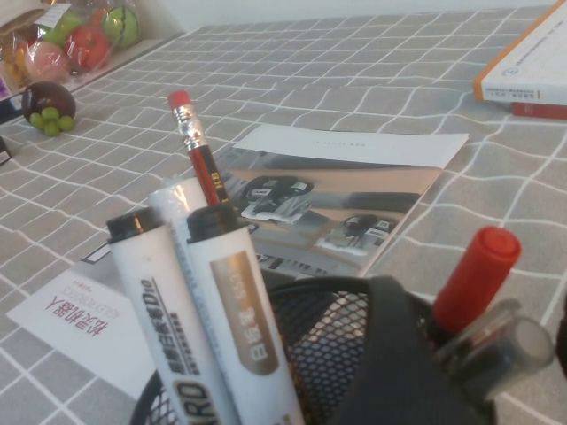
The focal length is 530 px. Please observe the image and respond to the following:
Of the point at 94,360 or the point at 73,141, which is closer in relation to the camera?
the point at 94,360

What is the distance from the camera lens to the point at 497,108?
0.431 metres

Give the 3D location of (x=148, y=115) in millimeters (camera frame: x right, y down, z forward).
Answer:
(-155, -125, 652)

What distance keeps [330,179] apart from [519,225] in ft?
0.465

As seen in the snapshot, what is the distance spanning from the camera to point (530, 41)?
1.476 ft

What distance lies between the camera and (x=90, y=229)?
44.6 cm

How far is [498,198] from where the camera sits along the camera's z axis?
335 millimetres

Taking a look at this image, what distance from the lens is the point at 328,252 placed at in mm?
330

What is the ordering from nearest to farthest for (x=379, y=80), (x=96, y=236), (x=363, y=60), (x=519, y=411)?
(x=519, y=411) → (x=96, y=236) → (x=379, y=80) → (x=363, y=60)

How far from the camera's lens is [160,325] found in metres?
0.129

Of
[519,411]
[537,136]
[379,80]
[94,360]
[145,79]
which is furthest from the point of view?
[145,79]

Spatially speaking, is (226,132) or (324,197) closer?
(324,197)

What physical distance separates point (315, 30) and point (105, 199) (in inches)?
17.03

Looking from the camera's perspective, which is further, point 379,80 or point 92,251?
point 379,80

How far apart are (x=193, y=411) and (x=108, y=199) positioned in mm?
380

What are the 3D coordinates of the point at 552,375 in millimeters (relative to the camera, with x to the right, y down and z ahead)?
(116, 67, 227)

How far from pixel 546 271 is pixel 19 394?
0.963 ft

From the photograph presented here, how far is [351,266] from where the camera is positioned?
313 millimetres

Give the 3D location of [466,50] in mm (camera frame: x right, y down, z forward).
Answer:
(195, -172, 553)

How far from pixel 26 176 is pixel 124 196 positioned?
176 mm

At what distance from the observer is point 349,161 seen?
42.1cm

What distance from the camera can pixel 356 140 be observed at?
0.448 m

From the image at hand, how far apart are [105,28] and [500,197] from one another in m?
0.906
